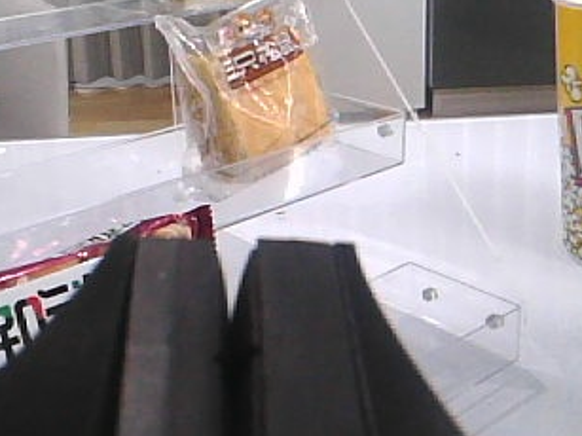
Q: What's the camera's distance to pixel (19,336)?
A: Close to 0.350 m.
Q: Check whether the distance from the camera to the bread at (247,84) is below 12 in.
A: no
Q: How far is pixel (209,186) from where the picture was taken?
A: Looks like 0.463 m.
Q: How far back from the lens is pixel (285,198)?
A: Its depth is about 0.493 m.
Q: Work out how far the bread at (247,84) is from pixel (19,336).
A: Approximately 0.192 m.
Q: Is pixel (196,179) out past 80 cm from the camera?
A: no
